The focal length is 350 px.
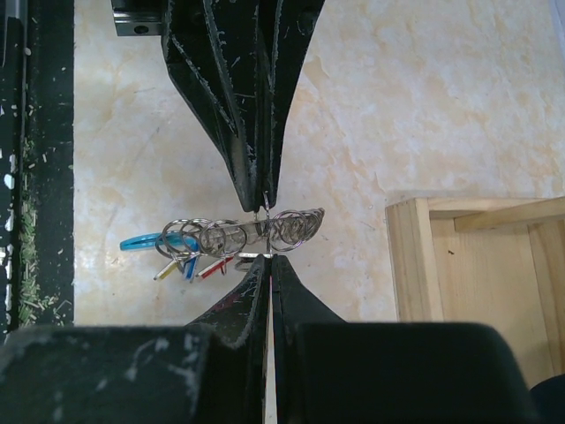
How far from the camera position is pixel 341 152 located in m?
0.386

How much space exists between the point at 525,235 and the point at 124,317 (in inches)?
19.11

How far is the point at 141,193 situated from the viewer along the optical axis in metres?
0.308

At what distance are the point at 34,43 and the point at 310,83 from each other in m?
0.269

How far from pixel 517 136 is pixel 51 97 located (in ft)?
1.892

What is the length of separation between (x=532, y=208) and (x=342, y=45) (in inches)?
10.74

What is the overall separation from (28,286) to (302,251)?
23.7cm

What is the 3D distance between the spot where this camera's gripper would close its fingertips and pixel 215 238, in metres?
0.040

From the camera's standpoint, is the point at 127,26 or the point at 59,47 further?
the point at 59,47

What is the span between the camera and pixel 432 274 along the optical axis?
33.3 centimetres

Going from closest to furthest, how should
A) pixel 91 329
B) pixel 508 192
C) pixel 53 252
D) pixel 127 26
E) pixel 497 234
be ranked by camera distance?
pixel 91 329, pixel 127 26, pixel 53 252, pixel 497 234, pixel 508 192

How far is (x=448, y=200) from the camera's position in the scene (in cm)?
35.8

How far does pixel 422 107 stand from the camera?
1.442 feet

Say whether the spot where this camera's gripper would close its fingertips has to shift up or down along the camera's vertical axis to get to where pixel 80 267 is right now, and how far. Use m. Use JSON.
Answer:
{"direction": "down", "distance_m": 0.023}

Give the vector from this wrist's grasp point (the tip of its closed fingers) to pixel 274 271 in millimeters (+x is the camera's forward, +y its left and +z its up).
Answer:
(-28, -1, 0)

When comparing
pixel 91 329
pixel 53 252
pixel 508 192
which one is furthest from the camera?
pixel 508 192

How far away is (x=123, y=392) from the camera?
0.098 feet

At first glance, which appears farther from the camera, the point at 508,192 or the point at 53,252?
the point at 508,192

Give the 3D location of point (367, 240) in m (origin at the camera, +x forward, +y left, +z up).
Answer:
(0.377, -0.093, -0.028)

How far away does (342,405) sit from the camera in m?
0.030

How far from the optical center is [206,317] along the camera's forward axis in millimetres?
83

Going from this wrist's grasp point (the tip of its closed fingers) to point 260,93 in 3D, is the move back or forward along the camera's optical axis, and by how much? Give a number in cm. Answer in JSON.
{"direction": "back", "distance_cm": 2.1}

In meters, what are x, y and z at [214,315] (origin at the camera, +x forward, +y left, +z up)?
(0.083, 0.016, -0.024)

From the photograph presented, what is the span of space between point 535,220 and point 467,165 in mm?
136

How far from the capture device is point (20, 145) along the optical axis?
0.290 m

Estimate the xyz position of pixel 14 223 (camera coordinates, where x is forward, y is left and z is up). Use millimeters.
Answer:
(274, 214, -7)
